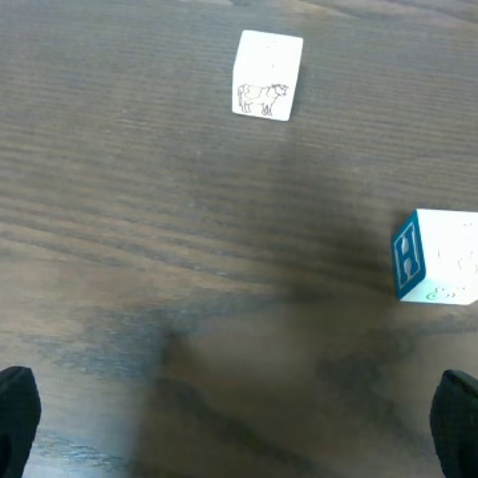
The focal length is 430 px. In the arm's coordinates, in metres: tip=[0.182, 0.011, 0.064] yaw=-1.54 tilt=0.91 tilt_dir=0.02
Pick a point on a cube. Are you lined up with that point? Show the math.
Cube: pixel (445, 244)
Going straight down, the gripper lands at: (223, 418)
Gap right in the picture ≈ 0.084 m
Gap up in the picture ≈ 0.060 m
Picture right, in the arm's axes = (cos(yaw), sin(yaw)) = (cos(-1.54), sin(-1.54)) = (0.031, -1.000)
Picture up, in the arm's axes = (-sin(yaw), cos(yaw)) = (1.000, 0.031)
Move = gap right · picture right + gap up · picture up = 0.084 · (0.031, -1.000) + 0.060 · (1.000, 0.031) = (0.063, -0.082) m
New position = tip + move = (0.182, 0.011) + (0.063, -0.082) = (0.245, -0.071) m
Distance to move = √(0.063² + (-0.082)²) = 0.103 m
Lined up (within 0.02 m)? 0.103 ≥ 0.02, so no
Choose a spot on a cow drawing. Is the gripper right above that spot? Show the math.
Cow drawing: pixel (252, 94)
Going straight down, the gripper lands at: (223, 418)
Gap right in the picture ≈ 0.012 m
Gap up in the picture ≈ 0.148 m
Picture right, in the arm's axes = (cos(yaw), sin(yaw)) = (cos(-1.54), sin(-1.54)) = (0.031, -1.000)
Picture up, in the arm's axes = (-sin(yaw), cos(yaw)) = (1.000, 0.031)
Move = gap right · picture right + gap up · picture up = 0.012 · (0.031, -1.000) + 0.148 · (1.000, 0.031) = (0.148, -0.007) m
New position = tip + move = (0.182, 0.011) + (0.148, -0.007) = (0.330, 0.004) m
Distance to move = √(0.148² + (-0.007)²) = 0.148 m
Lined up (within 0.02 m)? 0.148 ≥ 0.02, so no
